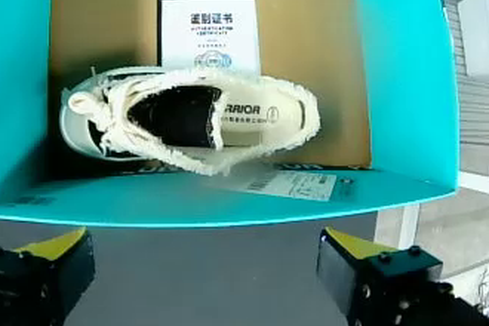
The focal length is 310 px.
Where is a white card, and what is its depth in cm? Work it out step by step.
Location: (203, 31)
Edge pixels: (160, 35), (257, 35)
Span in the image = 257 - 160 = 97 px
Physical span ≈ 11.1 cm
Distance from the camera = focal length * physical span / span in the image = 310 * 11.1 / 97 = 35.5 cm
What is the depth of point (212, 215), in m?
0.206
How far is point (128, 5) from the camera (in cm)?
34.3
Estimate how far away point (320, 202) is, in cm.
21.7
